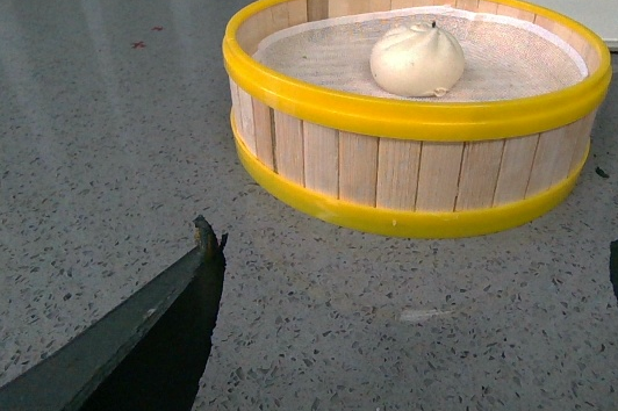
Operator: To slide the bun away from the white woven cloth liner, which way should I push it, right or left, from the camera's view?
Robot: Right.
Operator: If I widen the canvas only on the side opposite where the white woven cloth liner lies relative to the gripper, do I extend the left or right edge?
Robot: Right.
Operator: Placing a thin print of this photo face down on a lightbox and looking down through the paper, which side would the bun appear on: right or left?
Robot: Left.
